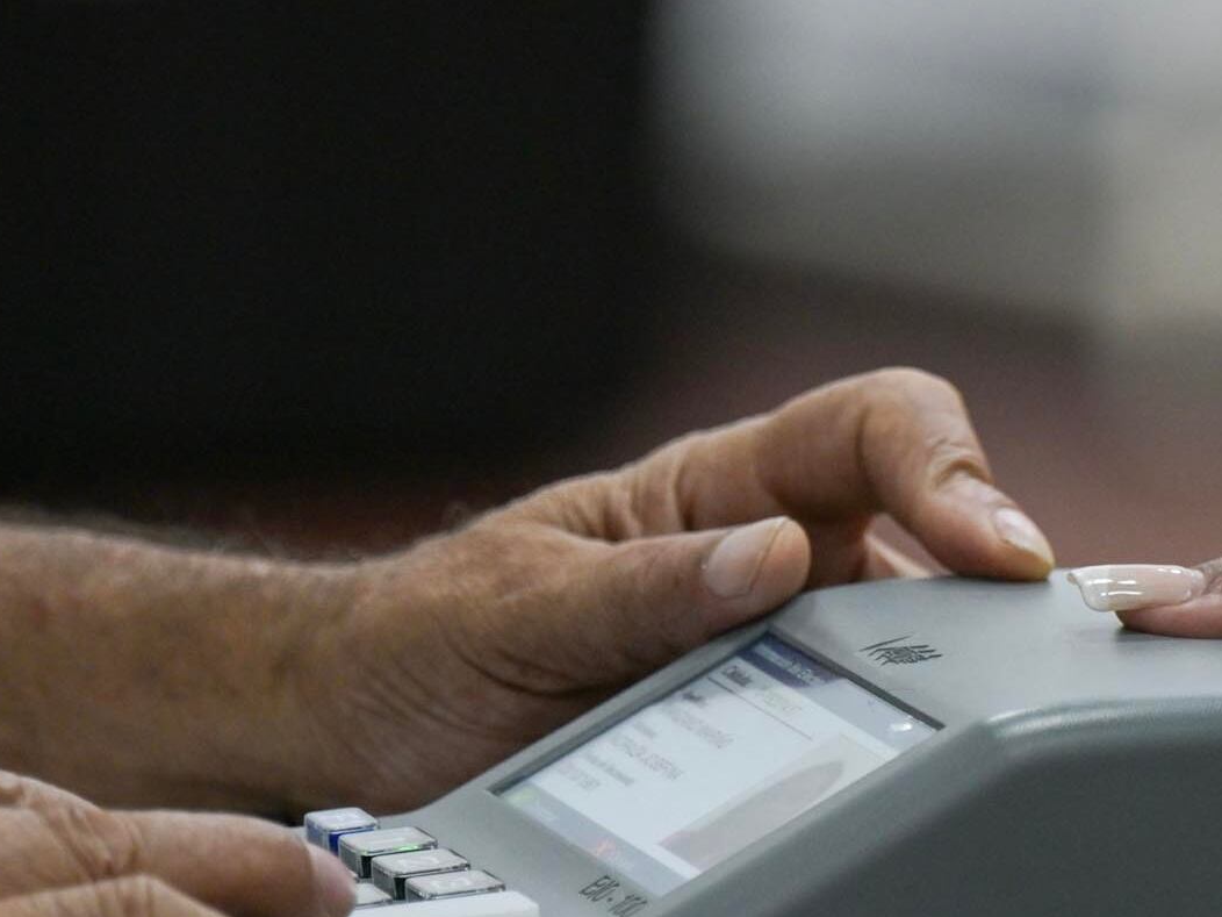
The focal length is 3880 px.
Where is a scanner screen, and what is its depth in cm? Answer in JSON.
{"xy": [716, 765], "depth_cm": 79.3}
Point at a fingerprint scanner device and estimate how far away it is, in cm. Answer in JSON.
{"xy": [922, 883], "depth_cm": 73.8}
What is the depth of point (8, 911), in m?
0.69
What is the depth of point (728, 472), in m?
1.00
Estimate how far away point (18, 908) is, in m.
0.69
